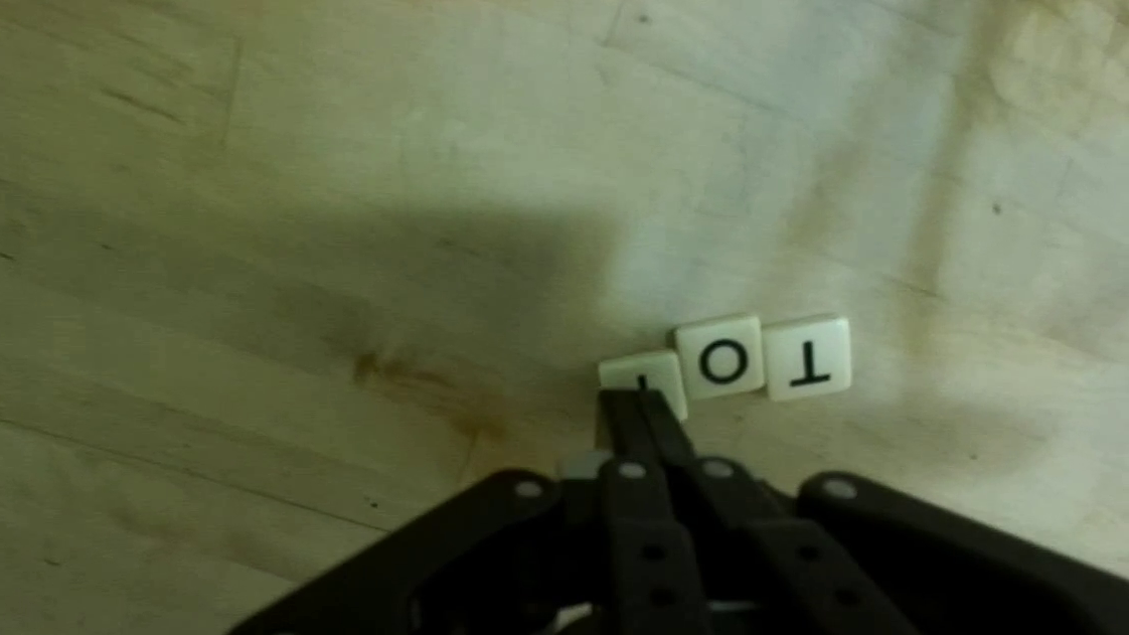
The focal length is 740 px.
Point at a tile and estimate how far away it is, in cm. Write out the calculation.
Location: (807, 343)
Edge pixels: (766, 362), (850, 351)
Apparent size = √((850 - 766)² + (362 - 351)²) = 85 px
Actual size ≈ 1.9 cm
Depth = focal length × actual size / apparent size = 740 × 1.9 / 85 = 16.5 cm
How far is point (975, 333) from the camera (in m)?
0.167
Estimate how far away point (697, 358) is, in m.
0.173
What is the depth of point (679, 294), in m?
0.168
